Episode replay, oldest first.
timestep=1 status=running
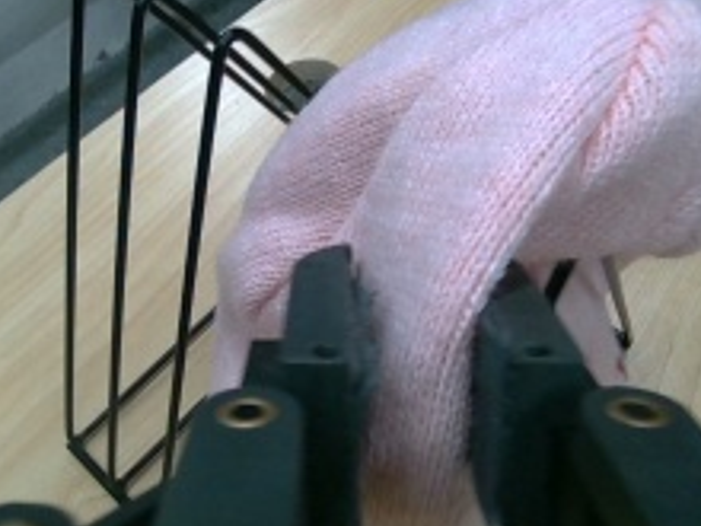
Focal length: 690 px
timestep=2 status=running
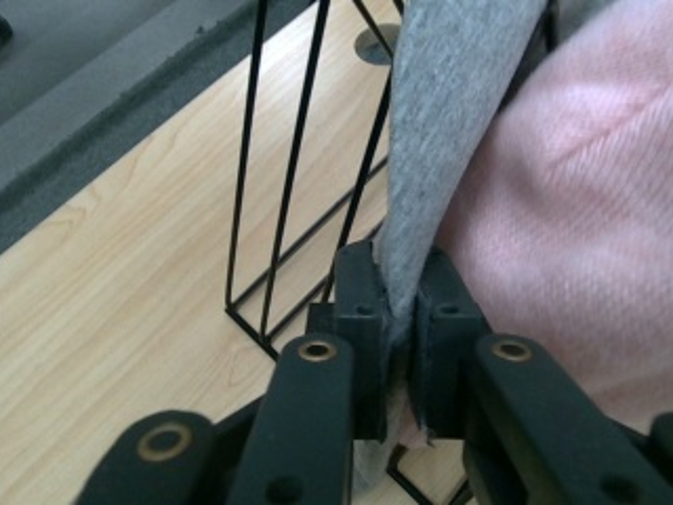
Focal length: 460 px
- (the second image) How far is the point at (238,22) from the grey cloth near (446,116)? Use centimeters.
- 141.4 centimeters or so.
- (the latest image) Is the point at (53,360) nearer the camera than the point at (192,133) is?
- Yes.
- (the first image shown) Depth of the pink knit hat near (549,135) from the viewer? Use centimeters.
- The camera is 9.3 centimeters from the pink knit hat near (549,135).
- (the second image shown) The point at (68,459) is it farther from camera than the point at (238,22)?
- No.
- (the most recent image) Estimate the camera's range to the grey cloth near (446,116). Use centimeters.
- The depth is 8.1 centimeters.
